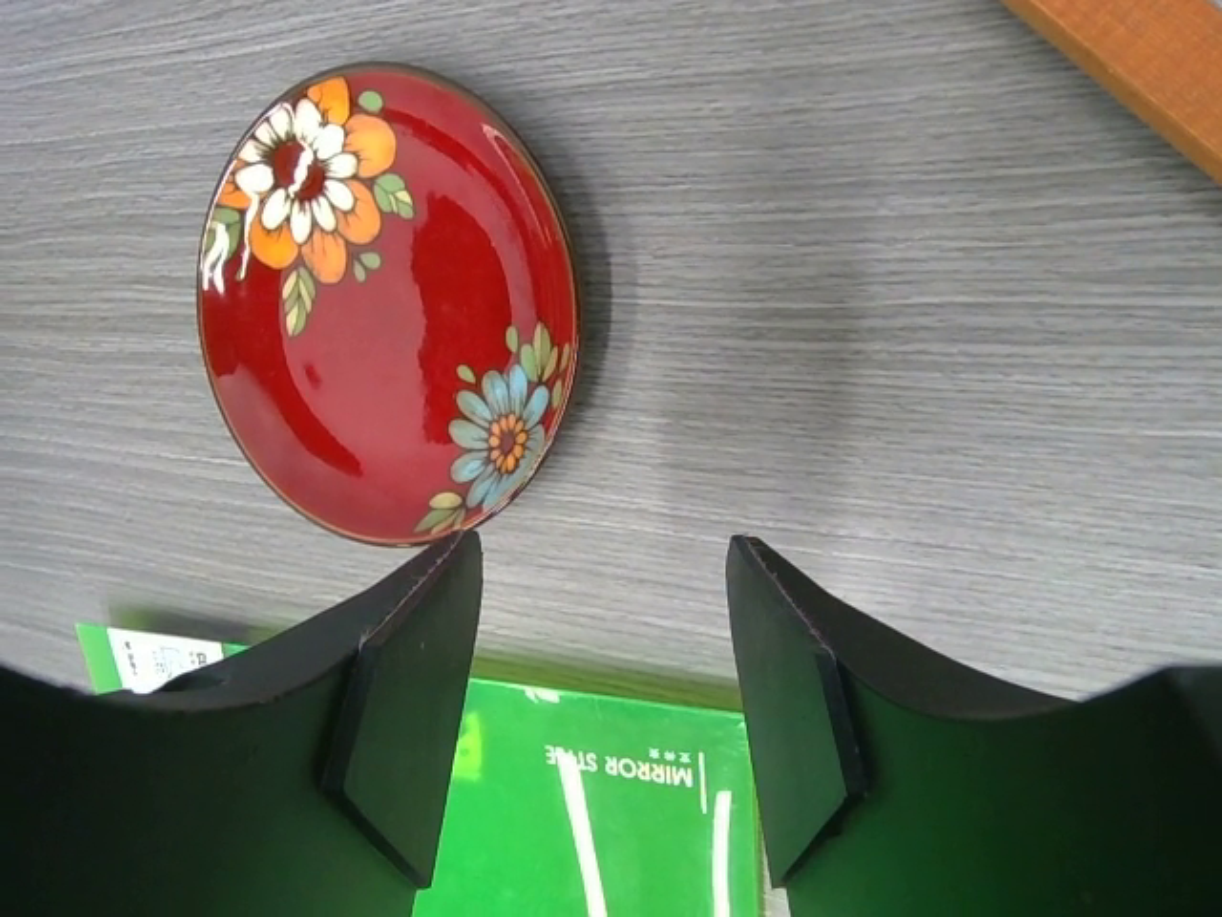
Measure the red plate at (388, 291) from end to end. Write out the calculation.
Physical size ≈ 15.4 cm
Endpoints: (388, 65), (388, 543)
Size in pixels = 543 - 65 = 478 px
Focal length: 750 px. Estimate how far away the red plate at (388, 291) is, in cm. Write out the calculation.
Depth = focal length × physical size / size in pixels = 750 × 15.4 / 478 = 24.2 cm
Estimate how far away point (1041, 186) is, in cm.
18.7
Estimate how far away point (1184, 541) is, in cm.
18.8
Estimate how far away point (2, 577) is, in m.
0.38
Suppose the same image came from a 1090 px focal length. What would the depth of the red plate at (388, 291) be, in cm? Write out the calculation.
Depth = focal length × physical size / size in pixels = 1090 × 15.4 / 478 = 35.1 cm
